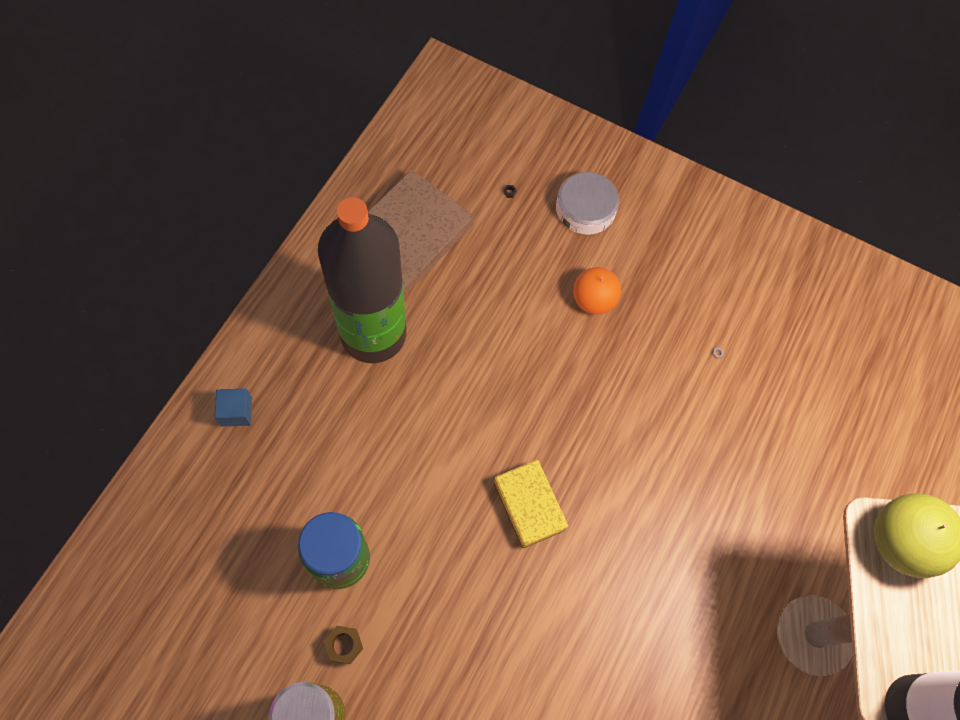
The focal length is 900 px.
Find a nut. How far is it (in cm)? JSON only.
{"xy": [331, 642], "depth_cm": 102.2}
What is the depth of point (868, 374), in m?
1.19
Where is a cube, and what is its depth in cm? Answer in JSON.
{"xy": [233, 407], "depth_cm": 110.0}
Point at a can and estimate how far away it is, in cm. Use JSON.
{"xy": [587, 203], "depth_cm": 123.0}
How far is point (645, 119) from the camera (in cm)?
227.0
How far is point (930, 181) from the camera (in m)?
2.44
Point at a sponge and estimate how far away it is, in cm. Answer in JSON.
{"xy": [530, 504], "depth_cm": 108.2}
